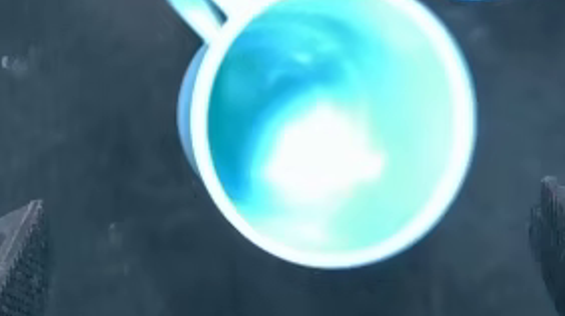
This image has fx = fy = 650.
What's the spatial distance between the spot at x=227, y=185 and the spot at x=15, y=127 (cm)? -> About 8.6cm.
How far off is the spot at x=99, y=145 from the spot at x=85, y=149 (cm)? -> About 0.6cm apart.
Can you tell how far the spot at x=227, y=185 is from the camera (cm)? -> Somewhere near 26.4cm.
what is distance of the spot at x=397, y=205 to the camera
(in cm) -> Close to 20.9cm.
